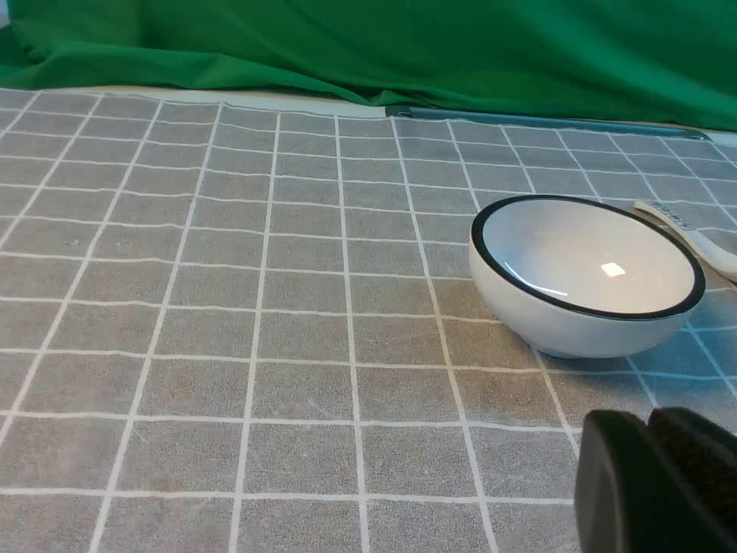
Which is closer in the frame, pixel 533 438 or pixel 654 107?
pixel 533 438

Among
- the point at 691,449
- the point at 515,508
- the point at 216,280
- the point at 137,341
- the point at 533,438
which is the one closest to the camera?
the point at 691,449

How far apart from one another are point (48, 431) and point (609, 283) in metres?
0.276

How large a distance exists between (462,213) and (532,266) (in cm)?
10.6

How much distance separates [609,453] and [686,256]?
27.6 centimetres

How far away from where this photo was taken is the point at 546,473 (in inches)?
11.40

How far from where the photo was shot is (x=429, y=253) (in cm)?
42.2

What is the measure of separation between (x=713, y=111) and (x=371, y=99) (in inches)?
12.35

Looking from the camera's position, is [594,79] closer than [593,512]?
No

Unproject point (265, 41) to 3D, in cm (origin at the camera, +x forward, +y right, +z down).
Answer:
(59.9, -8.8, -20.1)

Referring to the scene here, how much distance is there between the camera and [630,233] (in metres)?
0.373

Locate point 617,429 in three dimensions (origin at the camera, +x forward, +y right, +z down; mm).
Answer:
(106, 38, 23)

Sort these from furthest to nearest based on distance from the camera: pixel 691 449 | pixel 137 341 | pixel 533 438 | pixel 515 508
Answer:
pixel 137 341
pixel 533 438
pixel 515 508
pixel 691 449

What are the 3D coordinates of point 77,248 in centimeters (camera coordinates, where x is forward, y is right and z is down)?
(38.5, -16.1, -1.5)

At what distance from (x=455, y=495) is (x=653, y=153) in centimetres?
42.5

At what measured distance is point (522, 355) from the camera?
1.152 ft

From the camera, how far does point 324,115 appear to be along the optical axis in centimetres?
58.6

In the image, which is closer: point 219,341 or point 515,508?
point 515,508

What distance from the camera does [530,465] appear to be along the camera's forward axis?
0.957 ft

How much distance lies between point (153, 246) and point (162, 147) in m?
0.130

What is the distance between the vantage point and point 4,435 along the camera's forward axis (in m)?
0.275

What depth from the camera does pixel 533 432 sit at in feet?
1.011

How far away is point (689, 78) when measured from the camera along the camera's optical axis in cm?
63.1
